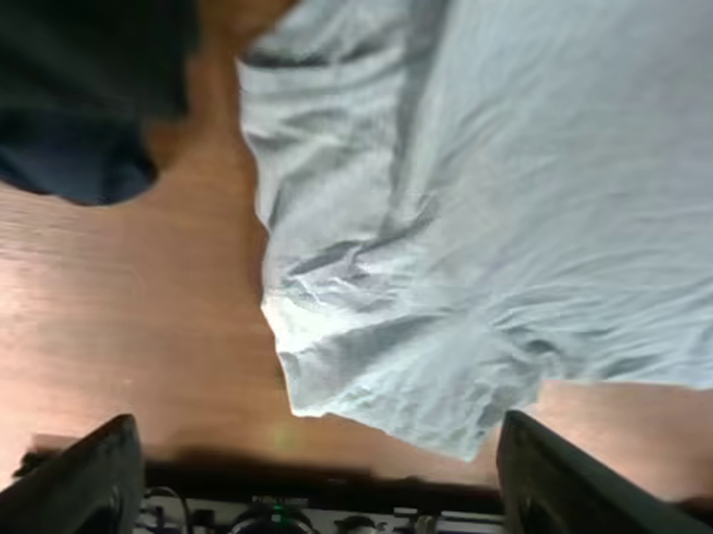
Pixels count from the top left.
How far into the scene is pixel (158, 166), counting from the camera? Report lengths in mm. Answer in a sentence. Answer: The camera is 261 mm from pixel (158, 166).
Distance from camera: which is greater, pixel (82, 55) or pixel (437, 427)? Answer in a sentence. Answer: Pixel (437, 427) is further.
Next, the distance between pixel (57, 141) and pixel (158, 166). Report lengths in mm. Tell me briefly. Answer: Roughly 71 mm.
